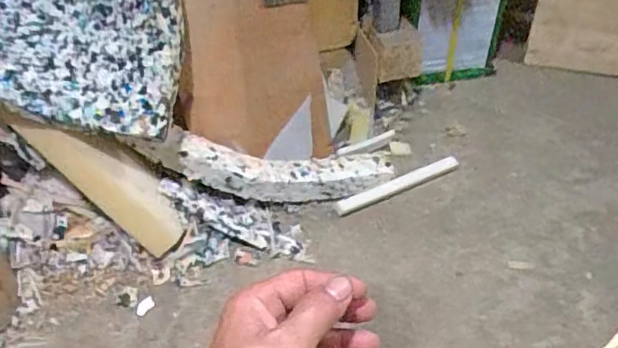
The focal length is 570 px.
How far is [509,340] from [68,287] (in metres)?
0.652

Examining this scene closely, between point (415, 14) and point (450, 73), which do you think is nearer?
point (415, 14)

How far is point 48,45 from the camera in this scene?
0.826 m

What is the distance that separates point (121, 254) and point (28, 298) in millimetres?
146

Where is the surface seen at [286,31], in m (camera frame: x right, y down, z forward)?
(-0.039, -0.245, 0.972)

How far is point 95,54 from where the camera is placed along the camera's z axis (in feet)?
2.753

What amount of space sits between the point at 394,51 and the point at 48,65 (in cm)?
61.0

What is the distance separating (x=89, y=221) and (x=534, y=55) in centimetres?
106.2

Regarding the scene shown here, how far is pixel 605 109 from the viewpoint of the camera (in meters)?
1.268

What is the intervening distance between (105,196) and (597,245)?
0.794 meters

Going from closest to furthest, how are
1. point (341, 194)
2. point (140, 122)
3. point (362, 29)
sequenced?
point (140, 122) < point (341, 194) < point (362, 29)

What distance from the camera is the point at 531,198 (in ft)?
3.372

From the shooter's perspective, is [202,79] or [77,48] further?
[202,79]

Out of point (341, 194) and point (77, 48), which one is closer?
point (77, 48)

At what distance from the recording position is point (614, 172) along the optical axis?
109.0 cm

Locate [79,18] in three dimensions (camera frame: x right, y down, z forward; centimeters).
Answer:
(-35.2, -23.9, 85.7)

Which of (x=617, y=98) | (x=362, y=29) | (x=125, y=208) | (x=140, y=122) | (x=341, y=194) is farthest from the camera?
(x=617, y=98)

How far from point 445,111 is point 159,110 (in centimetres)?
64.5

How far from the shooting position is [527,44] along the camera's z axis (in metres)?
1.354

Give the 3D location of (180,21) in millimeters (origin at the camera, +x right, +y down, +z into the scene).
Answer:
(-183, -218, 801)

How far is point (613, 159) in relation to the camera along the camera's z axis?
3.687ft

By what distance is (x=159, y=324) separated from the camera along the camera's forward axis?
831 mm

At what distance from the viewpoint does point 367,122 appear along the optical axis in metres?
1.110
